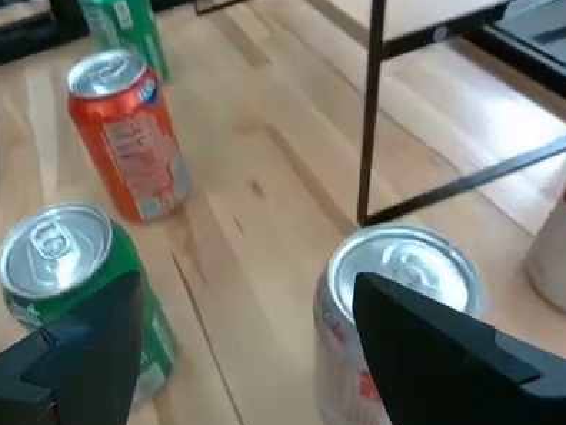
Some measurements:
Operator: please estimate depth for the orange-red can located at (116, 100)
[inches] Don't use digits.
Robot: Eleven inches.
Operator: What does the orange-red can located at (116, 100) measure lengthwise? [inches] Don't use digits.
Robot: Five inches.
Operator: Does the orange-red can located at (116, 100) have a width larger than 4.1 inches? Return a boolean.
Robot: False
